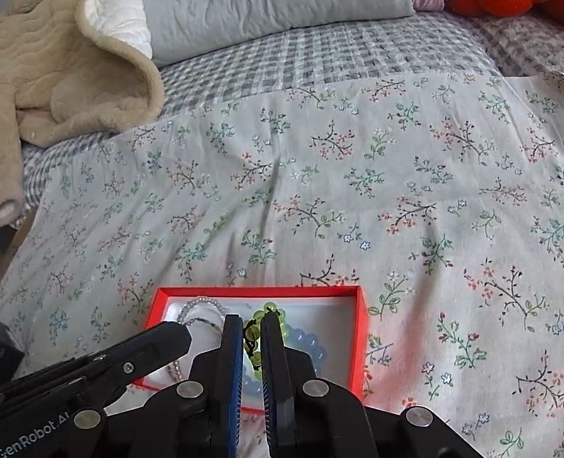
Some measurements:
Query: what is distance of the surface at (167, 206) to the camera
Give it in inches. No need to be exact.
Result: 18 in
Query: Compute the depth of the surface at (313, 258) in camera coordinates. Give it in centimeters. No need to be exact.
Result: 31 cm
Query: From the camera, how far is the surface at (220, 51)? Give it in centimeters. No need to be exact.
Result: 67 cm
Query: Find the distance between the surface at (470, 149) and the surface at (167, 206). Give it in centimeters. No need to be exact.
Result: 40 cm
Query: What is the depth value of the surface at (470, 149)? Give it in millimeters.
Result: 340 mm
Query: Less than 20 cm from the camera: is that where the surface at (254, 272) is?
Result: no
